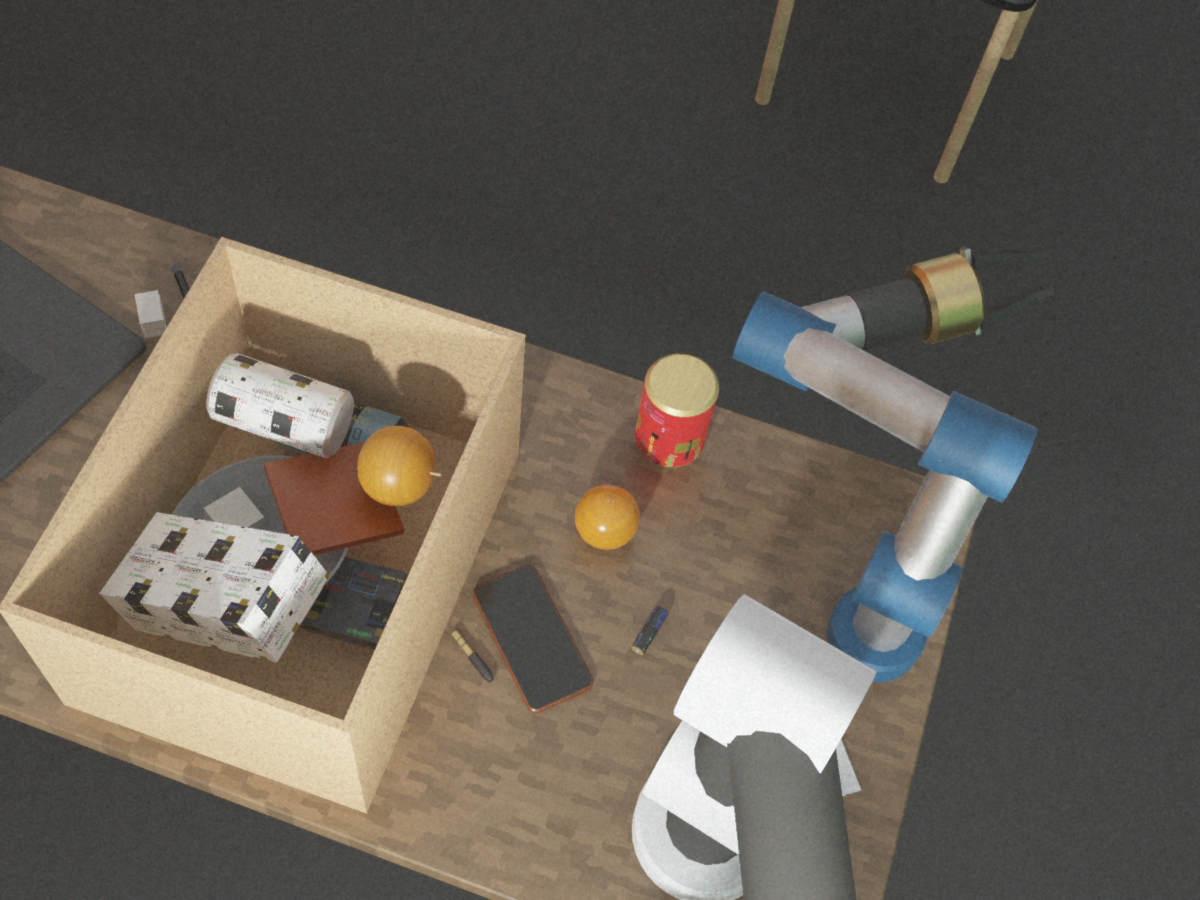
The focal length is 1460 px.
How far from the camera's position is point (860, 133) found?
2843mm

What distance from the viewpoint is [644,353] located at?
100.27 inches

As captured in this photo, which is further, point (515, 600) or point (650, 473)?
point (650, 473)

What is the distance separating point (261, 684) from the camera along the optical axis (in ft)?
4.490

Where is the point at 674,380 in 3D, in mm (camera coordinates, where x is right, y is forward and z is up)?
(74, 1446, 69)

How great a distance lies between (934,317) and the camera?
54.44 inches

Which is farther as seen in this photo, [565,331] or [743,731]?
[565,331]

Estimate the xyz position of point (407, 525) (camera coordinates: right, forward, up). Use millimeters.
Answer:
(-193, 1463, -76)

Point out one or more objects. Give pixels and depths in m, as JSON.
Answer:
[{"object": "box", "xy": [356, 603], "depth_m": 1.367}]

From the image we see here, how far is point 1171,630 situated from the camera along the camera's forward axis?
2357 millimetres

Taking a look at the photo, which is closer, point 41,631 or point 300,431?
point 41,631

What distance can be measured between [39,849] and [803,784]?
145.1cm

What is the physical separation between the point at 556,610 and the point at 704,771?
0.336m

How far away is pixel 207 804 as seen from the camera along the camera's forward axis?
209.9 centimetres

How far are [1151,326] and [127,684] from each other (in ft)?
6.743

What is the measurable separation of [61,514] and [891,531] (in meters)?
0.805

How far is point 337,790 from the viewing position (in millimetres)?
1285

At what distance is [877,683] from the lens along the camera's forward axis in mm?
1420
